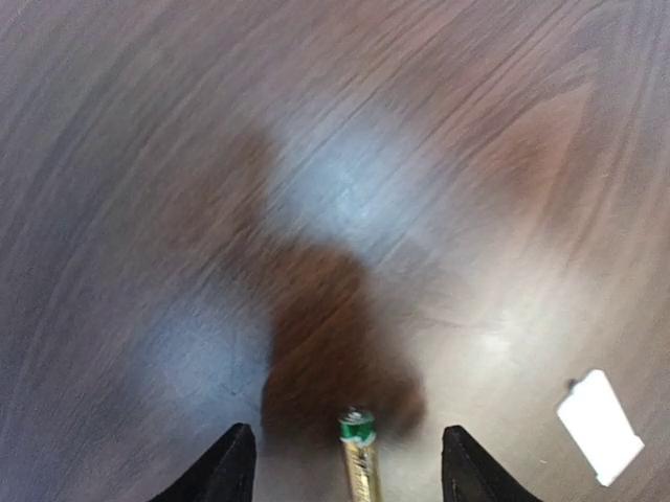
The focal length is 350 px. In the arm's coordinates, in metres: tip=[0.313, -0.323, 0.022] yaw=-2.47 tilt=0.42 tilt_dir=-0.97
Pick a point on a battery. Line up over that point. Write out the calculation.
Battery: pixel (358, 464)
Spot straight below the gripper: (346, 428)
Gap right in the picture ≈ 0.004 m
Gap up in the picture ≈ -0.016 m
Picture right, in the arm's axes = (cos(yaw), sin(yaw)) = (cos(-2.47), sin(-2.47)) = (-0.783, -0.622)
Picture up, in the arm's axes = (-sin(yaw), cos(yaw)) = (0.622, -0.783)
Move = gap right * picture right + gap up * picture up = 0.004 * (-0.783, -0.622) + (-0.016) * (0.622, -0.783) = (-0.013, 0.010) m
New position = tip + move = (0.313, -0.323) + (-0.013, 0.010) = (0.300, -0.313) m
Distance to move = sqrt((-0.013)^2 + 0.010^2) = 0.016 m
Lined up before moving (within 0.02 m)? 0.016 < 0.02, so yes
